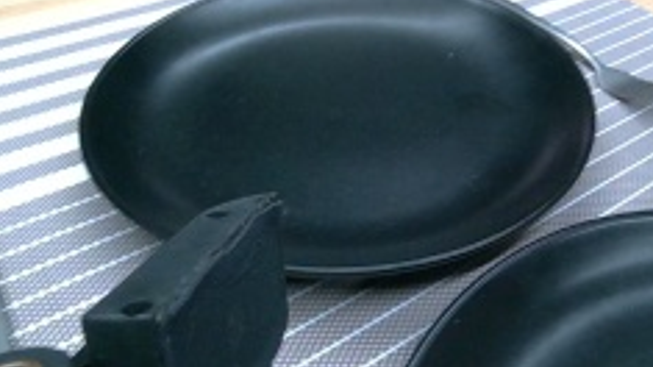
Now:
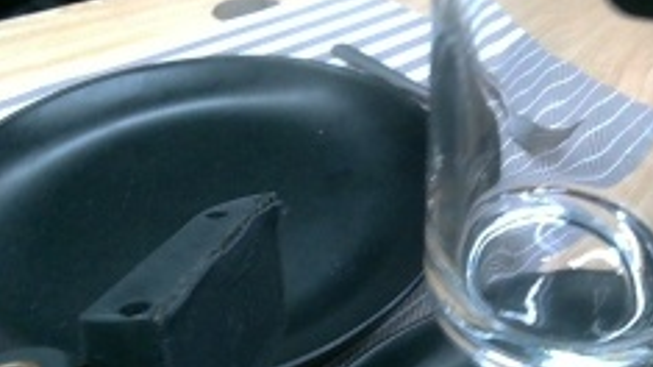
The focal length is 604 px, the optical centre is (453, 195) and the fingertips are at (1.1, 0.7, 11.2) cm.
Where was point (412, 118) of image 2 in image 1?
[541, 50]
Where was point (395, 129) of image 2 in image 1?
[524, 58]
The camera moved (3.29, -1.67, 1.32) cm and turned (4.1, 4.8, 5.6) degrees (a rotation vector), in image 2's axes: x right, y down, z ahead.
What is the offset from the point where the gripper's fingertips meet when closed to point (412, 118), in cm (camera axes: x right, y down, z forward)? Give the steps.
In image 1: (541, 50)
Lens distortion: small
Without the rotation = (541, 50) rotated by (-4.1, -4.8, -5.6) degrees = (477, 91)
Parallax in x = 477 - 412 = 65 px
Pixels from centre = 477 - 453 = 24 px
Depth = (focal length * move right - pixels from centre * move ahead) / parallax = (604 * 3.29 - 24 * 1.32) / 65 = (1987.16 - 31.68) / 65 = 1955.48 / 65 = 30.1 cm
Right of the camera = (x - centre x) * depth / focal length = (412 - 453) * 30.1 / 604 = -2.0 cm
Down from the camera = (y - centre y) * depth / focal length = (118 - 195) * 30.1 / 604 = -3.8 cm
Offset = (right, down, depth) - fingertips = (-2.0, -3.8, 30.1) - (1.1, 0.7, 11.2) = (-3.1, -4.5, 18.9) cm
If I closed now, would that point be between the fingertips? no
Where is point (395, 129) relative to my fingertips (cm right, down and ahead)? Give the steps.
In image 1: (524, 58)
Lens distortion: small
Without the rotation = (524, 58) rotated by (-4.1, -4.8, -5.6) degrees = (461, 100)
Parallax in x = 461 - 395 = 66 px
Pixels from centre = 461 - 453 = 8 px
Depth = (focal length * move right - pixels from centre * move ahead) / parallax = (604 * 3.29 - 8 * 1.32) / 66 = (1987.16 - 10.56) / 66 = 1976.6 / 66 = 29.9 cm
Right of the camera = (x - centre x) * depth / focal length = (395 - 453) * 29.9 / 604 = -2.9 cm
Down from the camera = (y - centre y) * depth / focal length = (129 - 195) * 29.9 / 604 = -3.3 cm
Offset = (right, down, depth) - fingertips = (-2.9, -3.3, 29.9) - (1.1, 0.7, 11.2) = (-4.0, -4.0, 18.7) cm
If I closed now, would that point be between the fingertips? no
